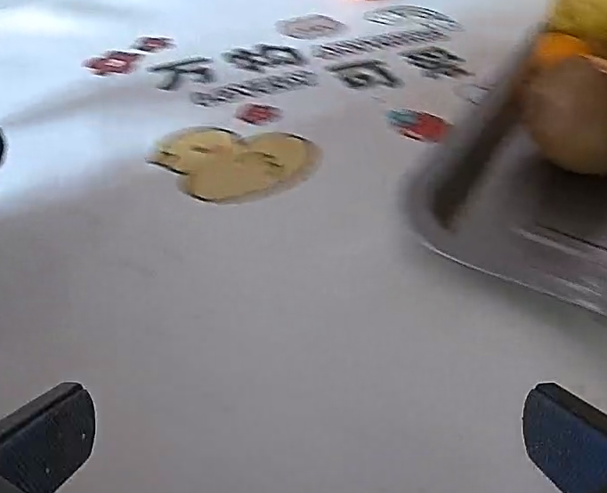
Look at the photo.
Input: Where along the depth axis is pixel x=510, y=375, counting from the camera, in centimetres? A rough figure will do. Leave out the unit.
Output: 21
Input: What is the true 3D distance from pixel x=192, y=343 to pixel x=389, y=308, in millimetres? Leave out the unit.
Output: 69
